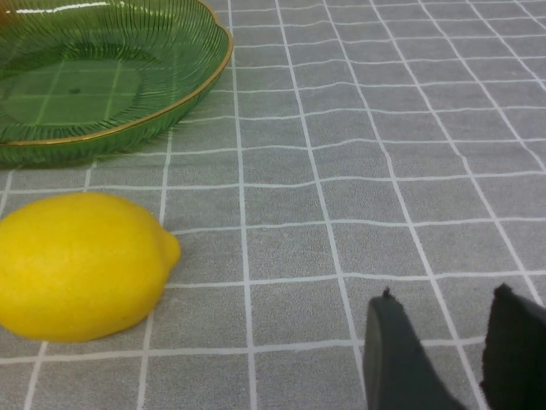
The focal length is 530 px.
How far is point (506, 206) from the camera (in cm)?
30.9
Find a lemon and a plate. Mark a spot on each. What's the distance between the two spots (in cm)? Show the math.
Lemon: pixel (72, 263), depth ≈ 21.6 cm
Plate: pixel (95, 59), depth ≈ 45.4 cm
Offset in the image plane ≈ 15.7 cm
Depth offset = 45.4 - 21.6 = 23.8 cm
Straight-line distance = sqrt(offset in the image plane^2 + depth offset^2) = sqrt(15.7^2 + 23.8^2) = 28.5 cm
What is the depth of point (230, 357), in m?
0.24
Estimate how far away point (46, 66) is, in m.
0.45
